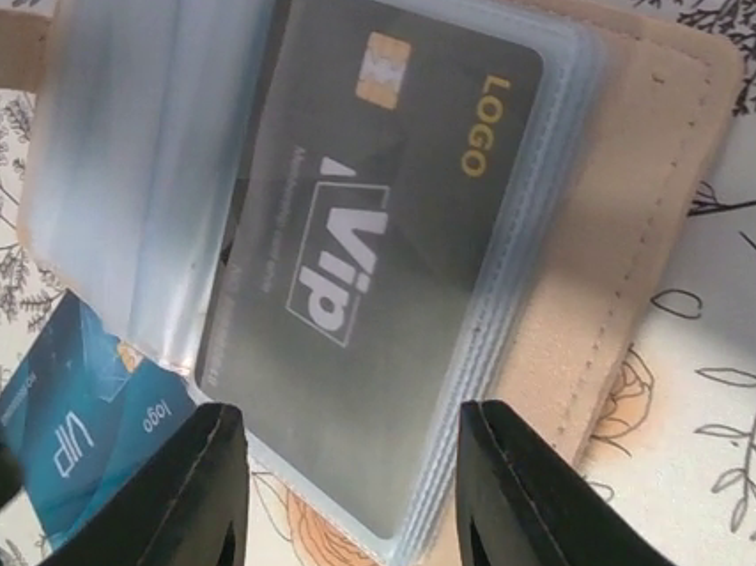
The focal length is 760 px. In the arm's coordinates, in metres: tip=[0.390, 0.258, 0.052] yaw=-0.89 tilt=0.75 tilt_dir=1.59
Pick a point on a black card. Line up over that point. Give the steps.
Black card: pixel (397, 94)
Where the gripper would land: (470, 389)
Error right in the image ≈ -0.012 m
Error up in the image ≈ 0.046 m
Image right, in the arm's axes = (cos(yaw), sin(yaw)) = (cos(-0.89), sin(-0.89)) = (0.629, -0.777)
Image up, in the arm's axes = (-sin(yaw), cos(yaw)) = (0.777, 0.629)
Move = error right × image right + error up × image up = -0.012 × (0.629, -0.777) + 0.046 × (0.777, 0.629) = (0.028, 0.038) m
New position = tip + move = (0.390, 0.258) + (0.028, 0.038) = (0.418, 0.296) m
Distance to move = √(0.028² + 0.038²) = 0.047 m
Lined up before the move (within 0.02 m)? 0.047 ≥ 0.02, so no
